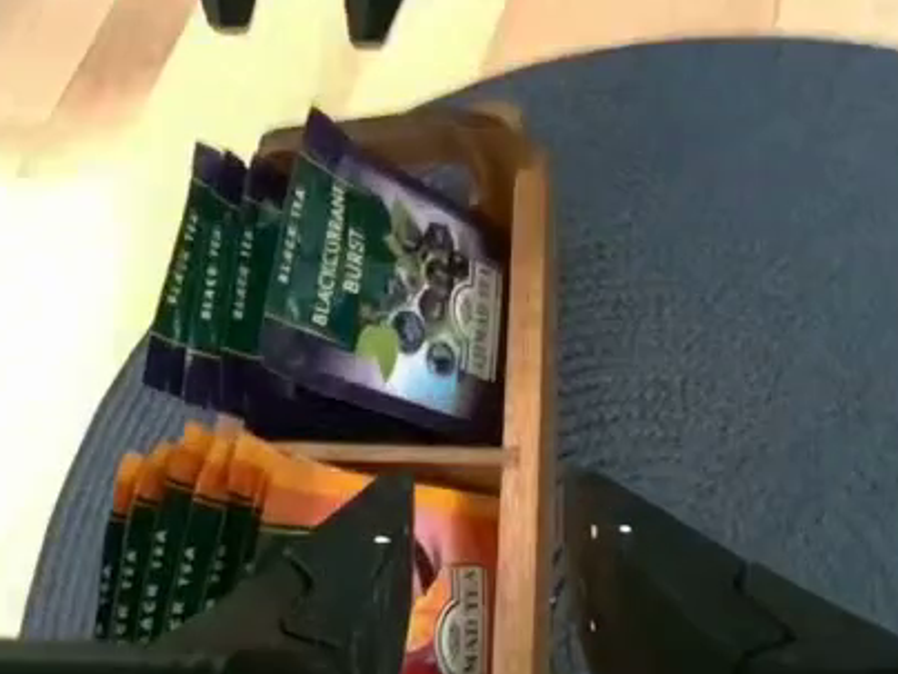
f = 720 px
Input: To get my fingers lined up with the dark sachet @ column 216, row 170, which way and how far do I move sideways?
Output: Looks like 5.7 cm left.
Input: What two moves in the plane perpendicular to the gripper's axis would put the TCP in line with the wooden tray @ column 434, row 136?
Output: The gripper should go 0.3 cm left and 5.1 cm up.
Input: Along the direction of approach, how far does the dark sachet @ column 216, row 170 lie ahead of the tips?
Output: About 9.0 cm.
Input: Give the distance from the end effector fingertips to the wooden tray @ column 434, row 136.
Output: I'd put it at 11.1 cm.
